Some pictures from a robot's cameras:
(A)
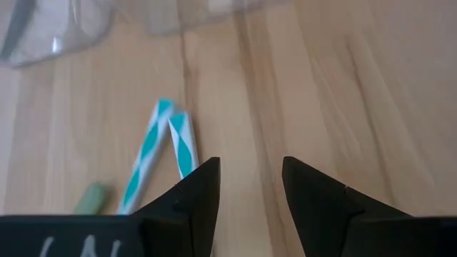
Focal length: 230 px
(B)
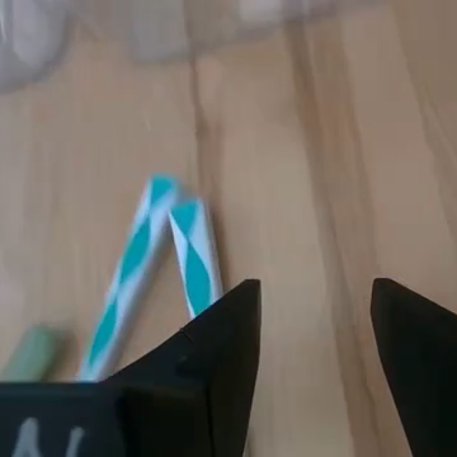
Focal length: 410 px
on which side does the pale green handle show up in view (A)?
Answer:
left
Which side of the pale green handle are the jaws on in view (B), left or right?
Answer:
right
